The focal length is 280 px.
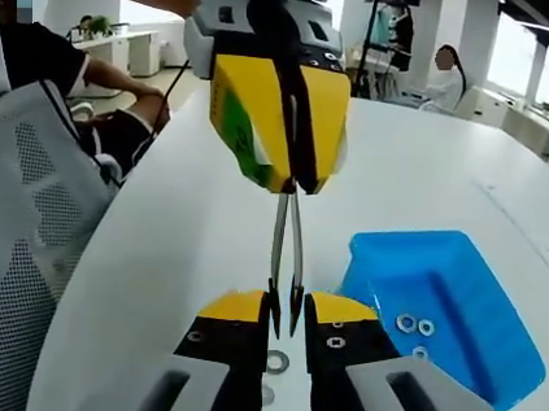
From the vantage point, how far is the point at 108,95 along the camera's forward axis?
2737 millimetres

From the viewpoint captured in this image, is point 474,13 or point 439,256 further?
point 474,13

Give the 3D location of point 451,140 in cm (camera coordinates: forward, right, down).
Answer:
(59.4, 46.1, -15.7)

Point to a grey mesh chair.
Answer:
(24, 223)

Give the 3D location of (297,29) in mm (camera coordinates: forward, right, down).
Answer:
(117, 11, -88)

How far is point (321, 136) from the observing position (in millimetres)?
89

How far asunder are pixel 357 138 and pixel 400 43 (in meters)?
1.82

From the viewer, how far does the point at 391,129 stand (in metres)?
0.58

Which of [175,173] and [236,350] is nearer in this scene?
[236,350]

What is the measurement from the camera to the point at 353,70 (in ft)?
6.81

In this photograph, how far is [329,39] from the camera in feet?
0.39

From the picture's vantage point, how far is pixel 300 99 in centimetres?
9.8

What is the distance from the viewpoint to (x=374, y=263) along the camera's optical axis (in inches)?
8.74

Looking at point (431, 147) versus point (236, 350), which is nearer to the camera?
point (236, 350)

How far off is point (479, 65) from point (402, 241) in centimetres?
448.9

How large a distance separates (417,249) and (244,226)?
170 mm

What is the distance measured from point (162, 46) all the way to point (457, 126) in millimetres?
4470

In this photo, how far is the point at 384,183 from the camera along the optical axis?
1.249ft
